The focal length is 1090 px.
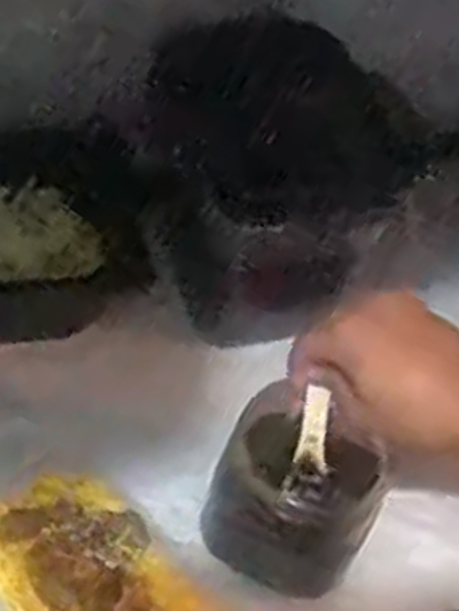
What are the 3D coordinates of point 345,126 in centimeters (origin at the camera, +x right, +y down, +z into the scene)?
(8.9, -14.0, 87.0)

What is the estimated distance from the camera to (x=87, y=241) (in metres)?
0.852

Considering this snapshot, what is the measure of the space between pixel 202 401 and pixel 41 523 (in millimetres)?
174

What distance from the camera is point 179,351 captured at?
32.65 inches

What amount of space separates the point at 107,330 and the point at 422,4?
0.325m

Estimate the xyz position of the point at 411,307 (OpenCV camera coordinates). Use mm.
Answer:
(102, 2, 635)

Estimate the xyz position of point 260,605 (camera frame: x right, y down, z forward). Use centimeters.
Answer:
(2.0, 20.0, 73.1)

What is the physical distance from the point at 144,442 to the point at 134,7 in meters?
0.323

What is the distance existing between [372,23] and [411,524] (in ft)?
1.188

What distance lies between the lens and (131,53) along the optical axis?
833 mm

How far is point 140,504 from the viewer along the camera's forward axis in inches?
29.81

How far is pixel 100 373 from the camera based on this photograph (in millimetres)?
806

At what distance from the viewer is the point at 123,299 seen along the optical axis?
822mm

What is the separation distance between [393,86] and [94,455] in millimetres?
360

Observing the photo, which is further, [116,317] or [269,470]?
[116,317]

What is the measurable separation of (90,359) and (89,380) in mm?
16

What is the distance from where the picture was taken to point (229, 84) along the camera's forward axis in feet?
2.804

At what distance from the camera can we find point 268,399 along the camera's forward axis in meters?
0.706

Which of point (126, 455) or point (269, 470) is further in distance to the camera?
point (126, 455)

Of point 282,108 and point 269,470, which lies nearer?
point 269,470

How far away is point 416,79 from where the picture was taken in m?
0.846
